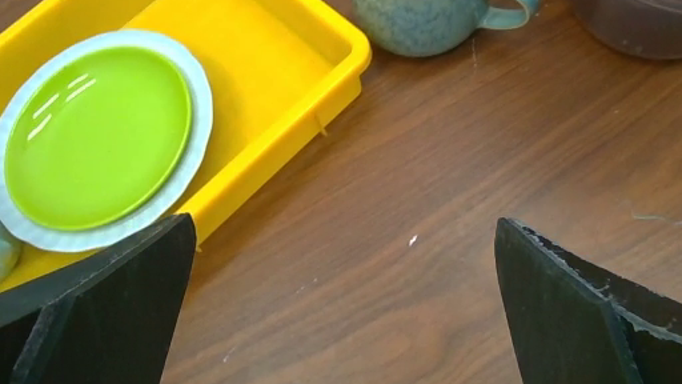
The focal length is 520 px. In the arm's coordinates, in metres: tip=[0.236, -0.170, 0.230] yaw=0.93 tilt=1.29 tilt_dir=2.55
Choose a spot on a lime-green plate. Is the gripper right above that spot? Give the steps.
Lime-green plate: at (97, 139)
Where the gripper would land: (411, 319)
Gap right in the image ≈ -0.228 m
Gap up in the image ≈ 0.129 m
Image right, in the arm's axes = (cos(yaw), sin(yaw)) = (cos(0.93), sin(0.93)) = (0.598, 0.802)
Image up, in the arm's axes = (-sin(yaw), cos(yaw)) = (-0.802, 0.598)
Move = gap right × image right + gap up × image up = -0.228 × (0.598, 0.802) + 0.129 × (-0.802, 0.598) = (-0.240, -0.106) m
Target = tip + move = (0.236, -0.170) + (-0.240, -0.106) = (-0.004, -0.276) m
Length of the move = √((-0.240)² + (-0.106)²) = 0.262 m
Lined up (within 0.02 m)? 0.262 ≥ 0.02, so no
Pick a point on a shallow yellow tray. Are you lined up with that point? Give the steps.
Shallow yellow tray: at (284, 60)
Where the gripper would land: (411, 319)
Gap right in the image ≈ -0.096 m
Gap up in the image ≈ 0.206 m
Image right, in the arm's axes = (cos(yaw), sin(yaw)) = (cos(0.93), sin(0.93)) = (0.598, 0.802)
Image up, in the arm's axes = (-sin(yaw), cos(yaw)) = (-0.802, 0.598)
Move = gap right × image right + gap up × image up = -0.096 × (0.598, 0.802) + 0.206 × (-0.802, 0.598) = (-0.223, 0.046) m
Target = tip + move = (0.236, -0.170) + (-0.223, 0.046) = (0.013, -0.124) m
Length of the move = √((-0.223)² + 0.046²) = 0.228 m
Lined up (within 0.02 m)? 0.228 ≥ 0.02, so no
